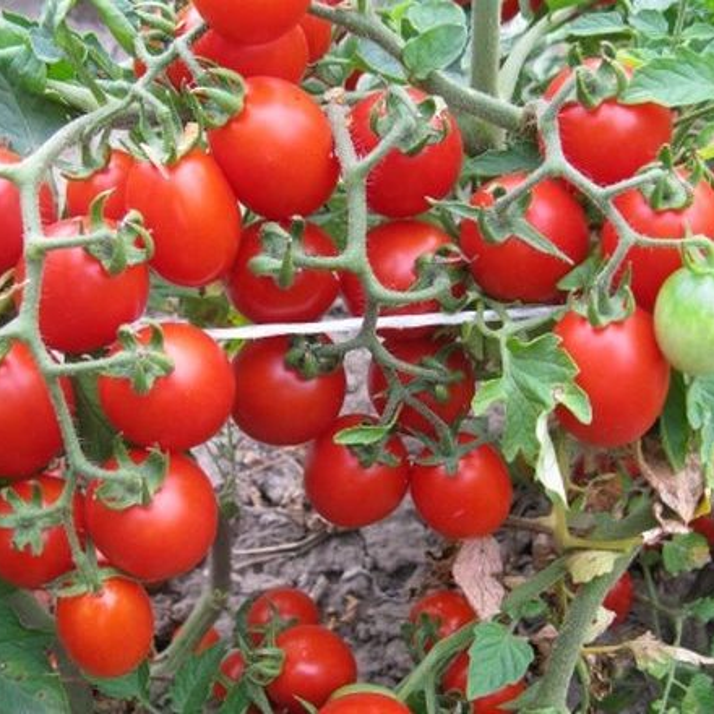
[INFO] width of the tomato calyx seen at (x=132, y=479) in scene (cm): 2.8
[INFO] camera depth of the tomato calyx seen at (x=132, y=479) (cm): 64.5
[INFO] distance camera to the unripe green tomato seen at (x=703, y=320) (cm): 60.7
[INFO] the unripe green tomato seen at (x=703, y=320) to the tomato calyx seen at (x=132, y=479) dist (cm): 19.8
